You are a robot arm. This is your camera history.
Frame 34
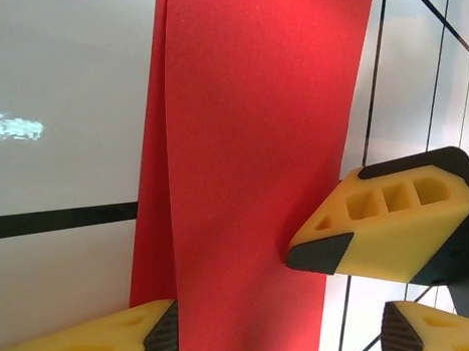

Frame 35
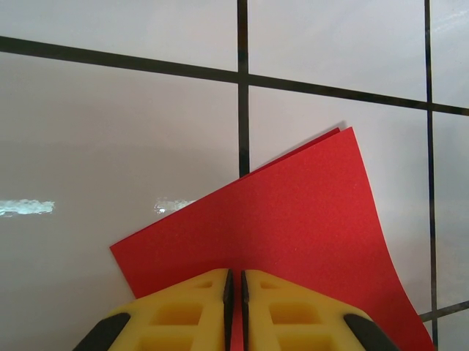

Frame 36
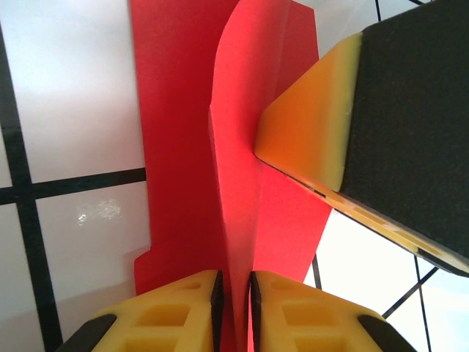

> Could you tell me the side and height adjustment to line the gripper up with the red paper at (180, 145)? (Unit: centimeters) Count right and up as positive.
(-1.9, 3.9)
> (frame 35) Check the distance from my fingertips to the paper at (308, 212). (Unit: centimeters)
3.7
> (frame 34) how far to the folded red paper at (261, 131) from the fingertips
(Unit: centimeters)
5.5
